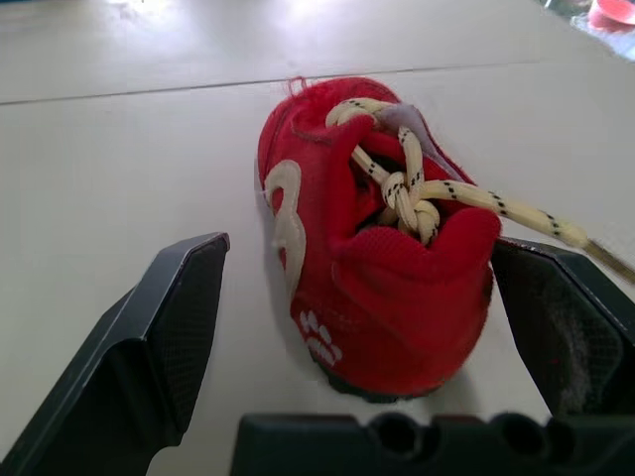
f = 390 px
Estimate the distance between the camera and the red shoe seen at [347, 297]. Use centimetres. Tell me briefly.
Looks like 8cm.
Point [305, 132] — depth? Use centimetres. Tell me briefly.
12cm.
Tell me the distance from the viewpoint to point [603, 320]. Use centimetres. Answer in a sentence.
It's 6cm away.
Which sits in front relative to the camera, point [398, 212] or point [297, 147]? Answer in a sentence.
That's point [398, 212].
